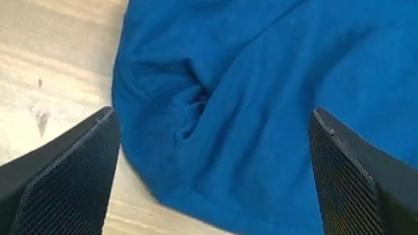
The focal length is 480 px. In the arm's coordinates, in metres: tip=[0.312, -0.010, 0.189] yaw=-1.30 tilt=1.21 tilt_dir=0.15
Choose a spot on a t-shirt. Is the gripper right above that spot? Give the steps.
T-shirt: pixel (363, 4)
Spot straight below the gripper: (142, 168)
Offset right in the picture ≈ 0.168 m
Offset up in the picture ≈ 0.132 m
Picture right, in the arm's axes = (cos(yaw), sin(yaw)) = (cos(-1.30), sin(-1.30)) = (0.267, -0.964)
Picture up, in the arm's axes = (-sin(yaw), cos(yaw)) = (0.964, 0.267)
Move = offset right × picture right + offset up × picture up = 0.168 × (0.267, -0.964) + 0.132 × (0.964, 0.267) = (0.172, -0.127) m
Target = tip + move = (0.312, -0.010) + (0.172, -0.127) = (0.484, -0.137) m
Distance to move = √(0.172² + (-0.127)²) = 0.214 m
Lined up (within 0.02 m)? 0.214 ≥ 0.02, so no
